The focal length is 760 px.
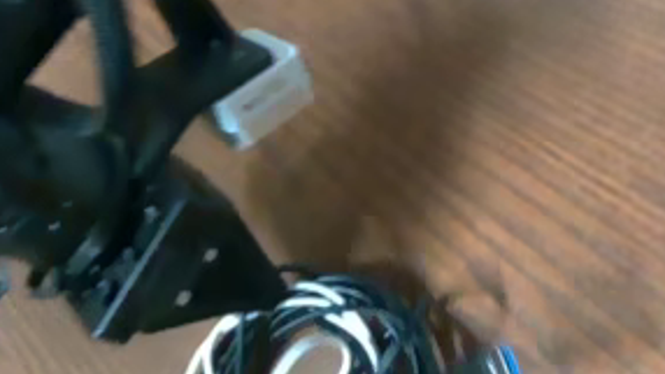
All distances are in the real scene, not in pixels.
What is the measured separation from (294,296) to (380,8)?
18.1 centimetres

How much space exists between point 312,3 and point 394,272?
18.5 centimetres

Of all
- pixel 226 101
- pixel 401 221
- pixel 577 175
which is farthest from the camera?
pixel 401 221

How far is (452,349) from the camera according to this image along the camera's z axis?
1.145 ft

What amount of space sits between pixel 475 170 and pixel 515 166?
0.067 feet

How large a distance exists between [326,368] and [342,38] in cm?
19.3

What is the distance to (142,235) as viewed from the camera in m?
0.280

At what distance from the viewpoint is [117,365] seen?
432mm

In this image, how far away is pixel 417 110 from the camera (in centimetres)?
41.0

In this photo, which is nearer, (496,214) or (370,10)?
(496,214)

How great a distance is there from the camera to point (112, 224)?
27.7 cm

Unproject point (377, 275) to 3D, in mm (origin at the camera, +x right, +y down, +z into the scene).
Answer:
(24, 45, 382)

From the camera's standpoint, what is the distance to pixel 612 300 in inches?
12.77

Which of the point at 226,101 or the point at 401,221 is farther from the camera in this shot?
the point at 401,221

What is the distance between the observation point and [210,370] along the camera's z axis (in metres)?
0.374

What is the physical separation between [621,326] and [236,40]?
7.98 inches

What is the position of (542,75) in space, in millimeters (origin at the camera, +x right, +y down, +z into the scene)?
(109, -57, 384)

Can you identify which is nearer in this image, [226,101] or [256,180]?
[226,101]

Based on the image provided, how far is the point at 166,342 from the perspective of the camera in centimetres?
42.4

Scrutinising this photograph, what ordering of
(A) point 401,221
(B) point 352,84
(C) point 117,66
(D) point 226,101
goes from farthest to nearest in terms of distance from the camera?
(B) point 352,84 > (A) point 401,221 > (D) point 226,101 > (C) point 117,66

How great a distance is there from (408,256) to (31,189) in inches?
7.23

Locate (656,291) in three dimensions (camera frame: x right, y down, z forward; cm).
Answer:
(14.4, 4.6, 31.7)

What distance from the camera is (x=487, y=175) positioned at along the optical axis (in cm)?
37.6
